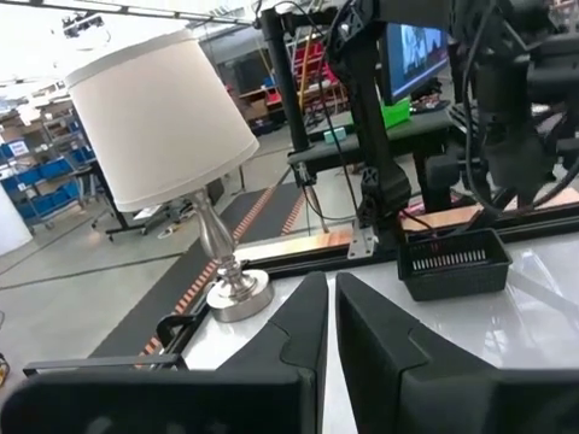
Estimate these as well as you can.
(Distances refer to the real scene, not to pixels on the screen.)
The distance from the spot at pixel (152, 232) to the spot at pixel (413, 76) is 148.4 inches.
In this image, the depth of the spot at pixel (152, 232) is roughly 168.6 inches.
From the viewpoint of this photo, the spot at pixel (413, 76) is 40.4 inches away.
